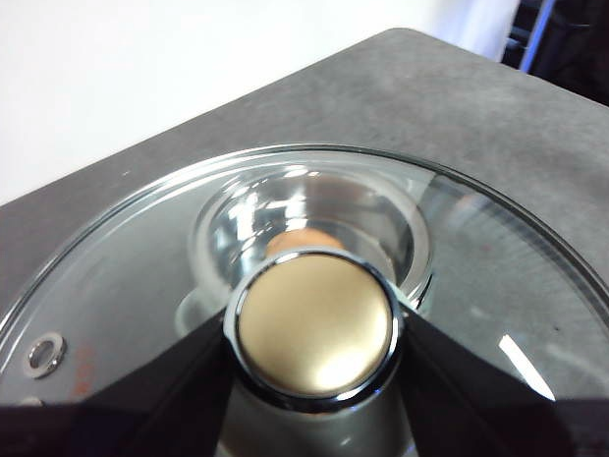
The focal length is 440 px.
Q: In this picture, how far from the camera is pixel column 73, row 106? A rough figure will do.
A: About 65 cm
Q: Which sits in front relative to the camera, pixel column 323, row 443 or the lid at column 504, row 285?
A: Pixel column 323, row 443
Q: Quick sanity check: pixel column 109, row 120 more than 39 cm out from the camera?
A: Yes
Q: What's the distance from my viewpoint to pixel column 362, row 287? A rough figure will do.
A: About 11 cm
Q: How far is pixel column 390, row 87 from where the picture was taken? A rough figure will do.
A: About 88 cm
